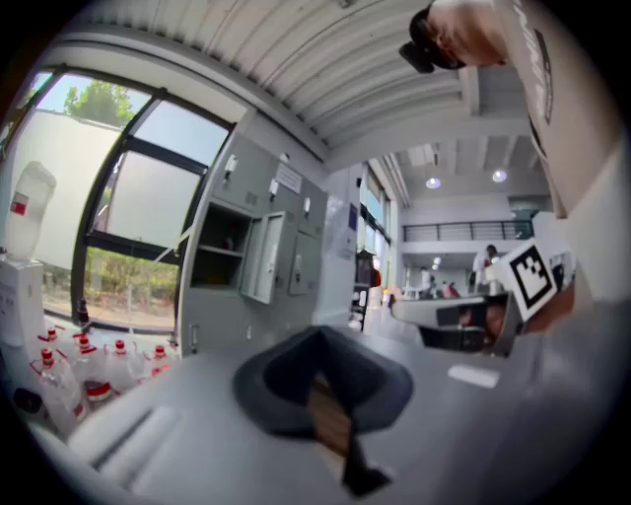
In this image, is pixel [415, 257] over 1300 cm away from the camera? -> No.
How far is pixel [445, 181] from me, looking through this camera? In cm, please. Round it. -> 458
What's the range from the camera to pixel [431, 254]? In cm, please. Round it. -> 548
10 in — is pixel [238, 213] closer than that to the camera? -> No.
